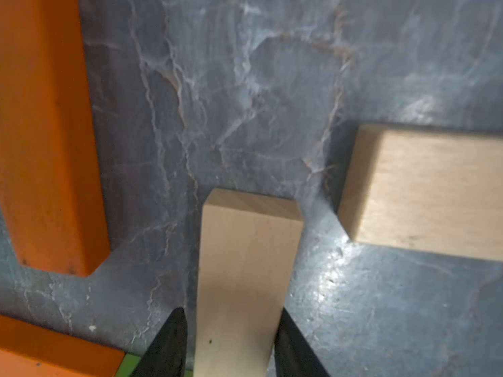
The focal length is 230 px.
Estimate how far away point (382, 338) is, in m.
0.10
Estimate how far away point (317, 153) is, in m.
0.08
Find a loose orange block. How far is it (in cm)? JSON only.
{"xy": [28, 140], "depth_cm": 7.4}
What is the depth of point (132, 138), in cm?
8.5
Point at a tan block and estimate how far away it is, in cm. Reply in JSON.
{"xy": [249, 262], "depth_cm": 7.2}
